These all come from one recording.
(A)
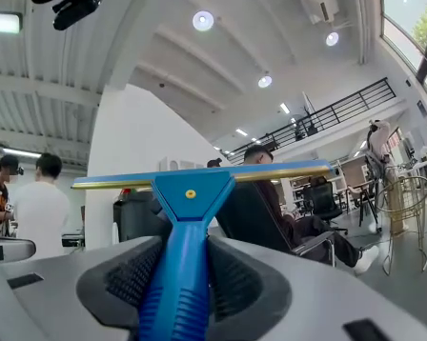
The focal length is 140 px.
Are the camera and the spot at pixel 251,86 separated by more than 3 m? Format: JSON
{"result": true}
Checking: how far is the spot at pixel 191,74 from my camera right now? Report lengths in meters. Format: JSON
{"result_m": 5.42}
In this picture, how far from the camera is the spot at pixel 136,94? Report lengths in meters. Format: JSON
{"result_m": 2.66}
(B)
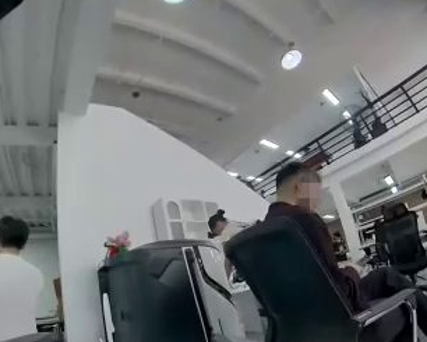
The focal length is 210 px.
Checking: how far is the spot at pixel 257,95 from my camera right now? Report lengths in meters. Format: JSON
{"result_m": 7.44}
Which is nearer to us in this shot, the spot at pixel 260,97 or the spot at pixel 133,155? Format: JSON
{"result": "spot at pixel 133,155"}
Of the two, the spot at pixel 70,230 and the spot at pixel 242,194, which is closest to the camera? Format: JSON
{"result": "spot at pixel 70,230"}
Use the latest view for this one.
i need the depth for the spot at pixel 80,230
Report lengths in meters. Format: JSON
{"result_m": 1.21}
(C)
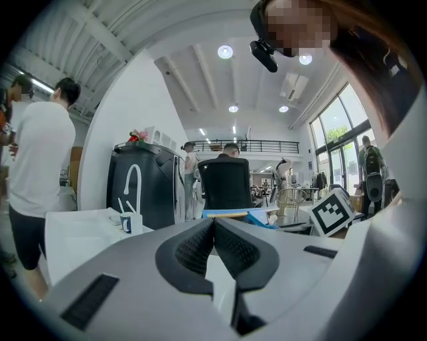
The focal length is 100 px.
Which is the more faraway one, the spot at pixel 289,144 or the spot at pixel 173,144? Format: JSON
{"result": "spot at pixel 289,144"}
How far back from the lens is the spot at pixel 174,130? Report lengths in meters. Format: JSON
{"result_m": 3.16}
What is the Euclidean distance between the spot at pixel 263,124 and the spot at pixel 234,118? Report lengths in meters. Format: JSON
{"result_m": 2.15}
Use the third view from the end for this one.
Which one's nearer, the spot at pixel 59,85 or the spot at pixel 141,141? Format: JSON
{"result": "spot at pixel 59,85"}
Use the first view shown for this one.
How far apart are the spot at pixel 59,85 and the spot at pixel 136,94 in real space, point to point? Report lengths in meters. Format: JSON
{"result_m": 1.67}
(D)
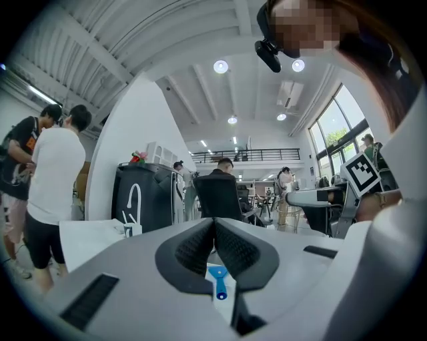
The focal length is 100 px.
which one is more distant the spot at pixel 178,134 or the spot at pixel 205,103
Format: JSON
{"result": "spot at pixel 205,103"}
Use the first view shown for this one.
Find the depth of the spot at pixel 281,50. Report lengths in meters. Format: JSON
{"result_m": 4.83}
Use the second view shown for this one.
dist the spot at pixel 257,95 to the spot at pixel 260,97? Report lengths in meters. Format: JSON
{"result_m": 0.13}
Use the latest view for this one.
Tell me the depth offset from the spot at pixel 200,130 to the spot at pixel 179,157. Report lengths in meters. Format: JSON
{"result_m": -3.73}
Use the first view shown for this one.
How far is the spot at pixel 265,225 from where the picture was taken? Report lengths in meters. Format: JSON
{"result_m": 0.60}
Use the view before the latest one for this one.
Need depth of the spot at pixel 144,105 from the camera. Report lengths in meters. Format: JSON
{"result_m": 1.84}
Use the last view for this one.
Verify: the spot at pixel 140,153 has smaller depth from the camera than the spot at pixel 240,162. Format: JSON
{"result": true}
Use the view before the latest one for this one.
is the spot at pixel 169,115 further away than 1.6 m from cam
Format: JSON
{"result": true}
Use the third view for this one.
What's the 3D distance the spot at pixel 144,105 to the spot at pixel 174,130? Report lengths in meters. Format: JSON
{"result_m": 1.36}
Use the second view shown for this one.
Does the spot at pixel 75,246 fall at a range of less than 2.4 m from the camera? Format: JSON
{"result": true}
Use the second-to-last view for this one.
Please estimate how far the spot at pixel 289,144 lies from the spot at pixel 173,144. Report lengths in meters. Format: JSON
{"result_m": 7.51}
